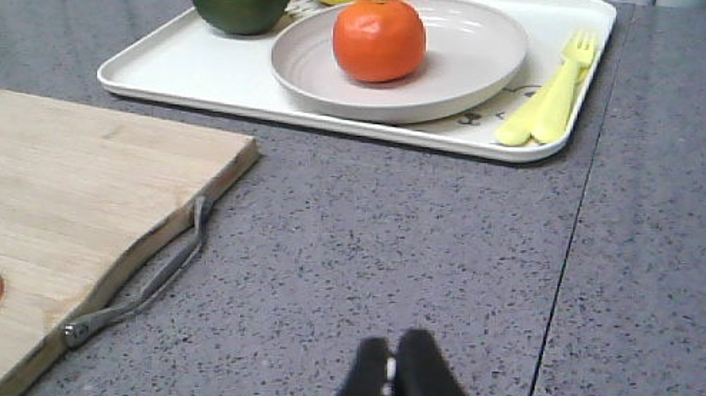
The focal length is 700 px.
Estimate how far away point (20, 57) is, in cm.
65.4
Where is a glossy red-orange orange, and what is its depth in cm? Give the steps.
Location: (378, 32)
Opposite edges: (333, 40), (425, 40)
Size in the image = 425 − 333 = 92 px
True size ≈ 6.8 cm
Depth = focal length × true size ÷ size in the image = 700 × 6.8 ÷ 92 = 51.7 cm
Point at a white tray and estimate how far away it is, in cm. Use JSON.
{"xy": [187, 65], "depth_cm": 60.4}
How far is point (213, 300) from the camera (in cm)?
36.2
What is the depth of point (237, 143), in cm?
46.0
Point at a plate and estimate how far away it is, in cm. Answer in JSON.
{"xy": [476, 46], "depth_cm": 58.7}
